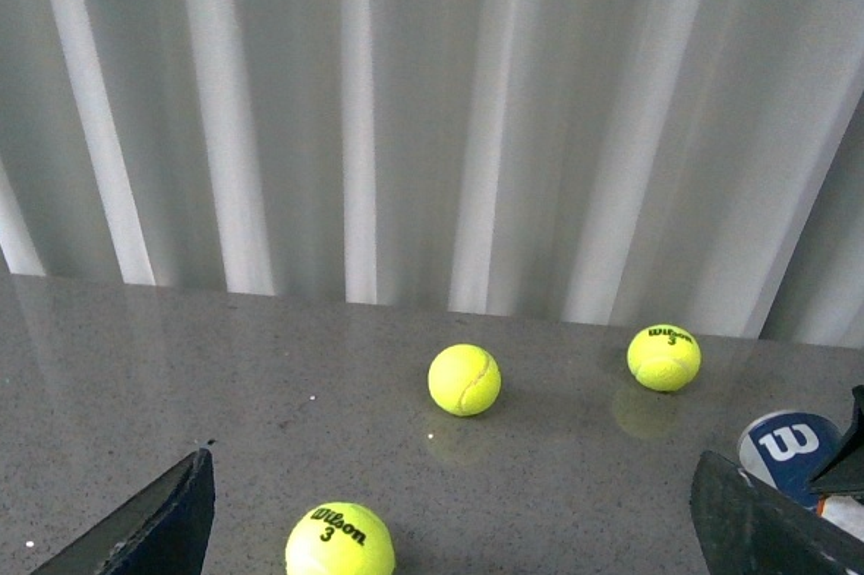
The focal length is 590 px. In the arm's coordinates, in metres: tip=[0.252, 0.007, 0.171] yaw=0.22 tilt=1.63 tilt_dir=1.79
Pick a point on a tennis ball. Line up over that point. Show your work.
Tennis ball: pixel (339, 552)
Spot straight below the gripper: below the image
Gap right in the image ≈ -0.035 m
Gap up in the image ≈ 0.177 m
Image right, in the arm's axes = (cos(yaw), sin(yaw)) = (cos(0.22), sin(0.22)) = (0.976, 0.218)
Image up, in the arm's axes = (-sin(yaw), cos(yaw)) = (-0.218, 0.976)
Move = gap right × image right + gap up × image up = -0.035 × (0.976, 0.218) + 0.177 × (-0.218, 0.976) = (-0.073, 0.165) m
Goal = tip + move = (0.252, 0.007) + (-0.073, 0.165) = (0.179, 0.172) m
Distance to move = √((-0.073)² + 0.165²) = 0.180 m
Lined up before the move (within 0.02 m)? 0.180 ≥ 0.02, so no
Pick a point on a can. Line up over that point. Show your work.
Can: pixel (784, 445)
Spot straight below the gripper: below the image
Gap right in the image ≈ 0.233 m
Gap up in the image ≈ 0.207 m
Image right, in the arm's axes = (cos(yaw), sin(yaw)) = (cos(0.22), sin(0.22)) = (0.976, 0.218)
Image up, in the arm's axes = (-sin(yaw), cos(yaw)) = (-0.218, 0.976)
Move = gap right × image right + gap up × image up = 0.233 × (0.976, 0.218) + 0.207 × (-0.218, 0.976) = (0.182, 0.253) m
Goal = tip + move = (0.252, 0.007) + (0.182, 0.253) = (0.434, 0.260) m
Distance to move = √(0.182² + 0.253²) = 0.312 m
Lined up before the move (within 0.02 m)? 0.312 ≥ 0.02, so no
